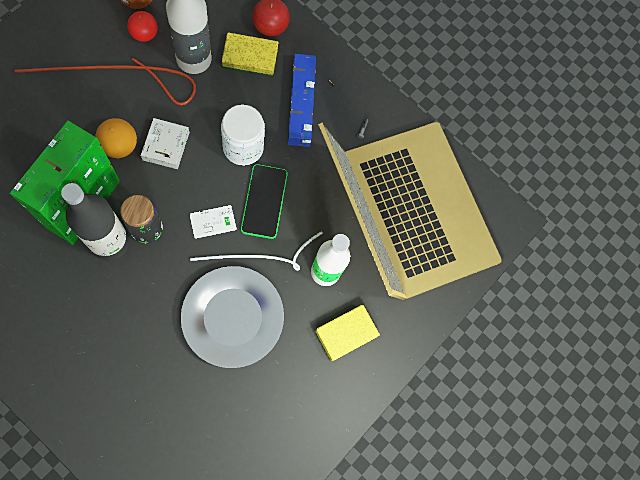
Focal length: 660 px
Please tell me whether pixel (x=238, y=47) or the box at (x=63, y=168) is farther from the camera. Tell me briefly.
Pixel (x=238, y=47) sits farther back.

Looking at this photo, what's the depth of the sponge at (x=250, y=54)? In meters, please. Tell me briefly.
Roughly 1.43 m from the viewpoint.

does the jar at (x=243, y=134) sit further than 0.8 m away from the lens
Yes

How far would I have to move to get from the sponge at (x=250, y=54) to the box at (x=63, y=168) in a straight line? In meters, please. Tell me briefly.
Around 0.50 m.

